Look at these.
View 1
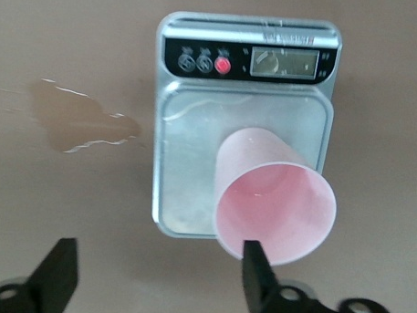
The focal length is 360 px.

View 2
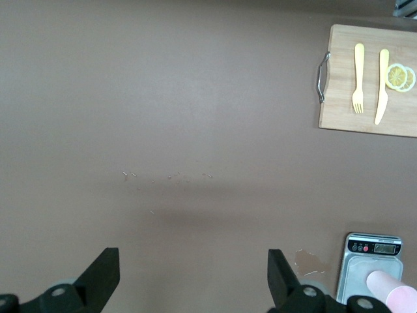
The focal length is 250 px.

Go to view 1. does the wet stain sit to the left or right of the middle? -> left
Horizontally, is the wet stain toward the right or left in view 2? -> right
